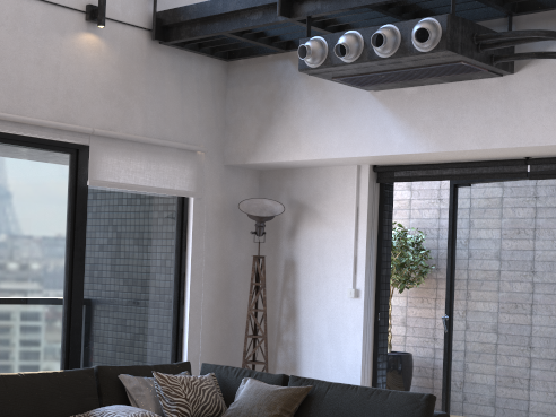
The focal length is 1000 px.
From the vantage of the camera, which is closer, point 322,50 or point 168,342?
point 322,50

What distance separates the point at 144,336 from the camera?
674cm

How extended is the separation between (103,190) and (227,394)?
1575 mm

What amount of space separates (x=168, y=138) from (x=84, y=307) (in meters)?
1.31

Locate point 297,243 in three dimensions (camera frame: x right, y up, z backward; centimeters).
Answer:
(14, -25, -726)

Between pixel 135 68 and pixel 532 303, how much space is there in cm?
306

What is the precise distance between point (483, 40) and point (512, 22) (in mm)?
516

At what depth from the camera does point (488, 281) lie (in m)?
7.11

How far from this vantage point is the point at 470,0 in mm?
5651

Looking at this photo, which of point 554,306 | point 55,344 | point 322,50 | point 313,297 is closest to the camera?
point 322,50

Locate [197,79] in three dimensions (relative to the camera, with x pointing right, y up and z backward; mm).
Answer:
(-569, 901, -7049)

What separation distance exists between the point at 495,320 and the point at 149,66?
2.94 m

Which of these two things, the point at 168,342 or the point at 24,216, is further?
the point at 168,342

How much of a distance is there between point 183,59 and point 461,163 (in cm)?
202

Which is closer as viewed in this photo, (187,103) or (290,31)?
(290,31)

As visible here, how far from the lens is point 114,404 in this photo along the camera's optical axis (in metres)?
5.73

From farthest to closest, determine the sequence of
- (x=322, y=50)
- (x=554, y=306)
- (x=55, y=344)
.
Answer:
(x=554, y=306), (x=55, y=344), (x=322, y=50)

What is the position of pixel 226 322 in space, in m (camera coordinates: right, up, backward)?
(-0.37, -0.83, -7.25)

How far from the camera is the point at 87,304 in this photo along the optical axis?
20.9ft

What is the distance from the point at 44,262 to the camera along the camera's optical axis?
6112 millimetres

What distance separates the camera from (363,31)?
18.5 ft

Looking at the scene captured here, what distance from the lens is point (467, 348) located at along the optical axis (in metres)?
7.23

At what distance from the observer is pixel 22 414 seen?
17.1ft
